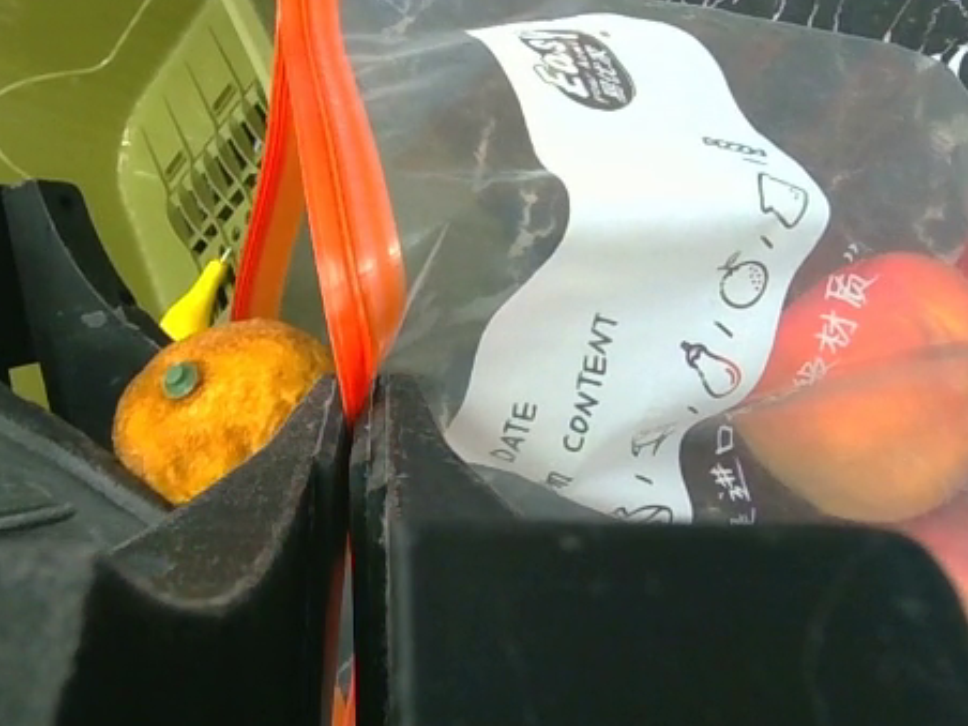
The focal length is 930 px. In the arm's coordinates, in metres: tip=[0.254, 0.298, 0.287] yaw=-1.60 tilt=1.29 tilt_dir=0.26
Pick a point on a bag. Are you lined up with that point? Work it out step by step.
Bag: at (737, 264)
Spot straight below the gripper: (888, 480)
Gap right in the image ≈ 0.043 m (measured in the arm's xy plane; from this camera angle, the point appears left of the landing spot)
Gap up in the image ≈ 0.023 m
Image right, in the arm's axes = (cos(yaw), sin(yaw)) = (cos(-1.60), sin(-1.60)) = (-0.029, -1.000)
Image up, in the arm's axes = (-sin(yaw), cos(yaw)) = (1.000, -0.029)
Move = gap right × image right + gap up × image up = 0.043 × (-0.029, -1.000) + 0.023 × (1.000, -0.029) = (0.022, -0.044) m
Goal = tip + move = (0.254, 0.298) + (0.022, -0.044) = (0.276, 0.254) m
Distance to move = √(0.022² + (-0.044)²) = 0.049 m
Lined up (within 0.02 m)? 0.049 ≥ 0.02, so no
